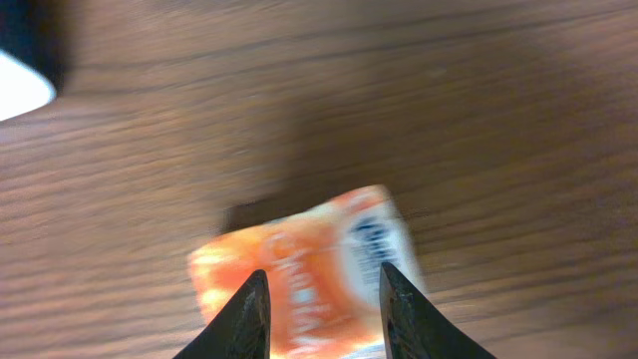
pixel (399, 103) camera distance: 5.7 inches.
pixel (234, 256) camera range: 4.9 inches.
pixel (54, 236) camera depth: 5.8 inches.
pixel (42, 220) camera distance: 5.9 inches.
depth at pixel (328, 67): 5.8 inches.
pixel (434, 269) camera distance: 5.3 inches.
